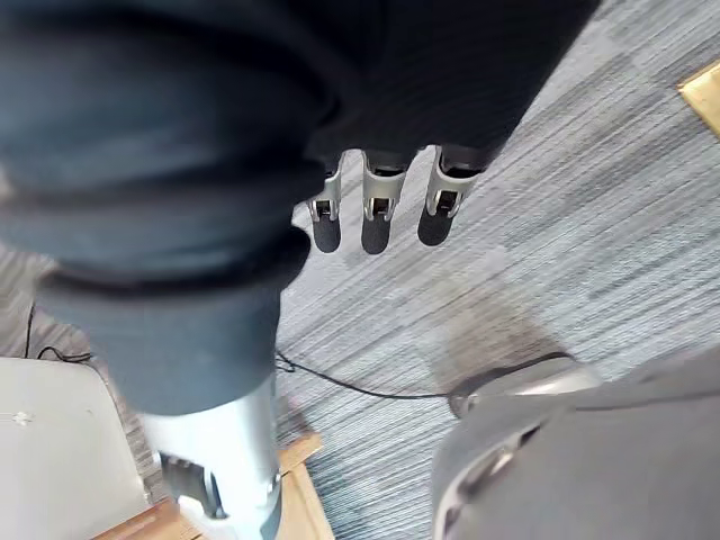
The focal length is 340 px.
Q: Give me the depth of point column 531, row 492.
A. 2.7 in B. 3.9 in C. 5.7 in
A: C
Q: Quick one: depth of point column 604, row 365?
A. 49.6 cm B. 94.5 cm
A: A
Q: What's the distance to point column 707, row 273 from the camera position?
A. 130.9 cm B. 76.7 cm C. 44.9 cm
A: C
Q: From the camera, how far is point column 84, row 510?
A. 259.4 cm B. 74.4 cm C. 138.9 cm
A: B
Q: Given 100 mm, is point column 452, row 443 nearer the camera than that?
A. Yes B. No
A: B
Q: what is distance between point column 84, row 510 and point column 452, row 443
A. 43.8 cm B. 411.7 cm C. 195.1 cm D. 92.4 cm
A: D
